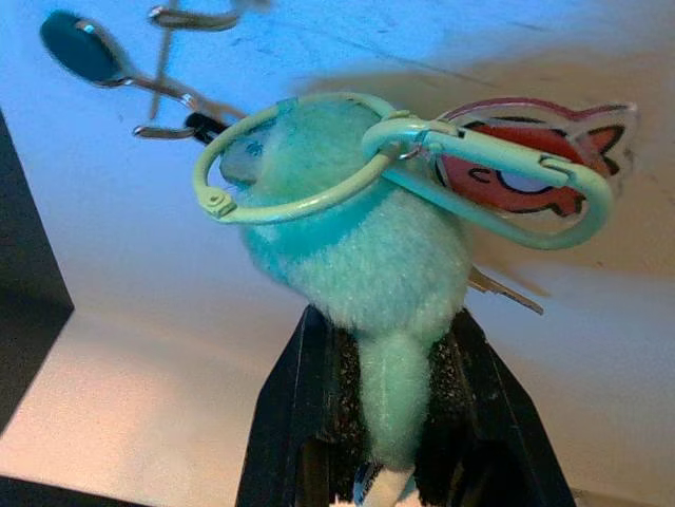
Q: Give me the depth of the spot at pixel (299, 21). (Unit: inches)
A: 3.7
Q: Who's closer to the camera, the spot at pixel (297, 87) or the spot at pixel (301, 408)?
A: spot at pixel (301, 408)
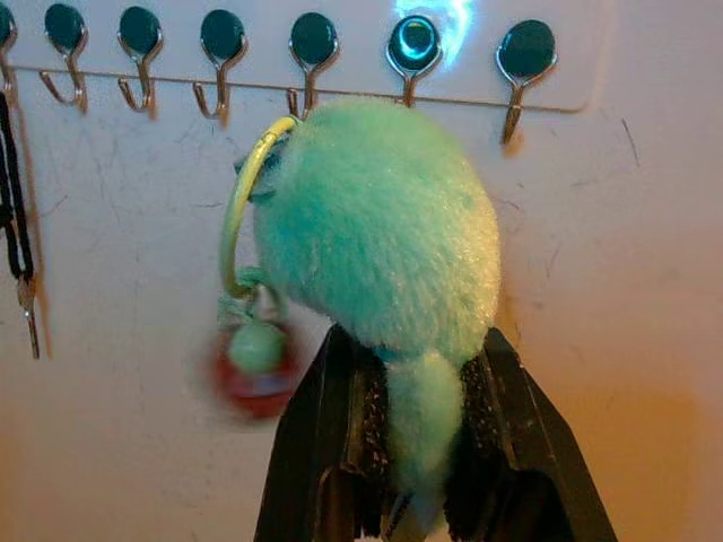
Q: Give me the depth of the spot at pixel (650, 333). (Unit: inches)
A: 6.0
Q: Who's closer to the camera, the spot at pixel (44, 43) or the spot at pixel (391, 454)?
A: spot at pixel (391, 454)
